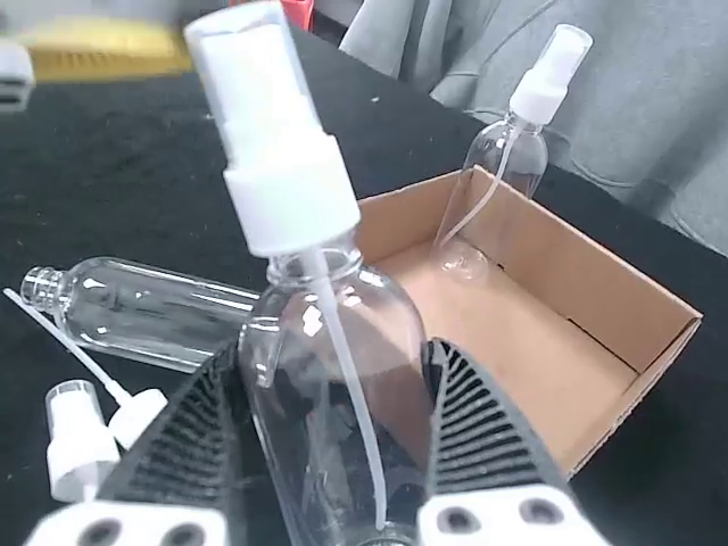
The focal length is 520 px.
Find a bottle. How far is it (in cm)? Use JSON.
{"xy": [167, 319], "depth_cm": 22.1}
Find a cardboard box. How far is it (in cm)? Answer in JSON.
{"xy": [575, 330], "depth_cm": 31.4}
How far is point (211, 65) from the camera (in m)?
0.091
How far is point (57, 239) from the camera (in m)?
0.287
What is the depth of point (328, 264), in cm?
10.5
